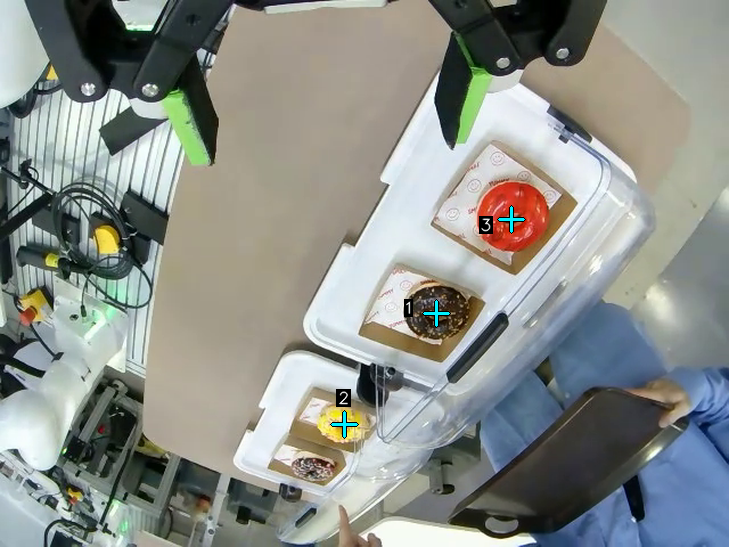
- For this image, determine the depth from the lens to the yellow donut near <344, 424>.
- Around 0.718 m.
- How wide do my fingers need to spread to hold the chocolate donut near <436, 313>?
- Around 0.092 m.
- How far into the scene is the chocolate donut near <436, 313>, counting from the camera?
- Around 0.574 m.
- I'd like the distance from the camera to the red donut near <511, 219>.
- Around 0.501 m.
